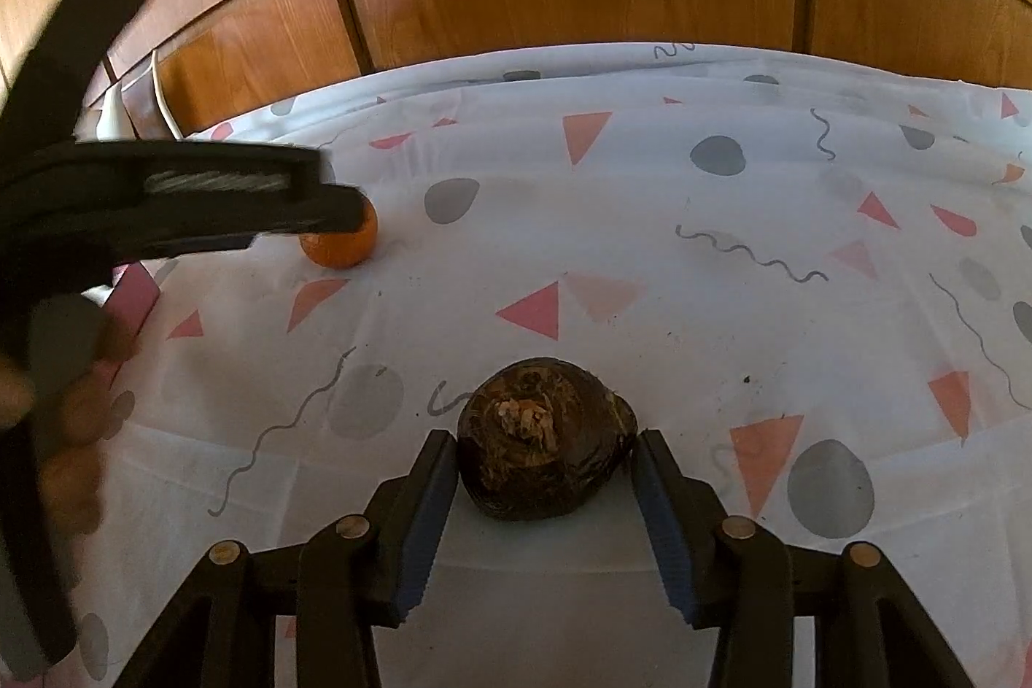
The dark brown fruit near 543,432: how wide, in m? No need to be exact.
0.04

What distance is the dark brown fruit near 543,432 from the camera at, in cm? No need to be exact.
10

